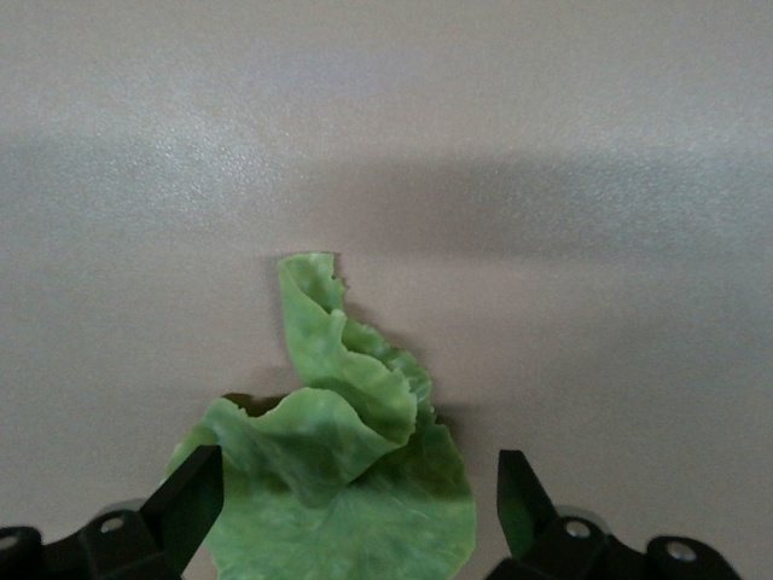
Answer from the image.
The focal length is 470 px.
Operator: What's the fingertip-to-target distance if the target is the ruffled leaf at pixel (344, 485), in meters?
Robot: Around 0.008 m, I'd say.
